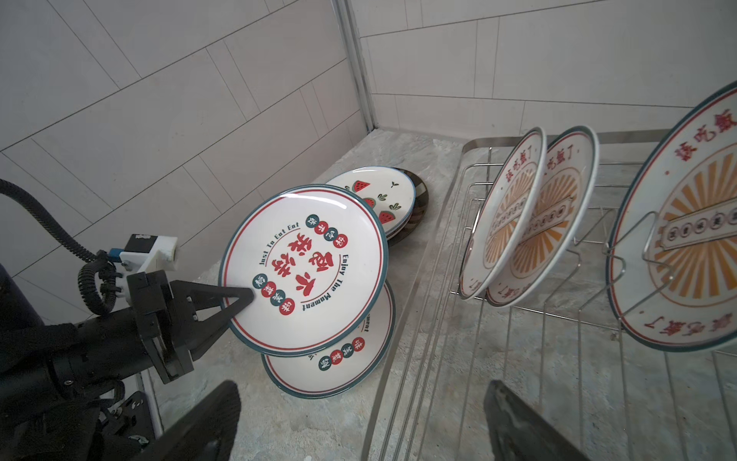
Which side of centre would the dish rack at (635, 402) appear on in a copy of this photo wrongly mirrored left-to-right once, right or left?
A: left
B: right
A
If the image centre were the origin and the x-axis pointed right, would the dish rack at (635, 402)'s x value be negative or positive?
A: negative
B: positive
B
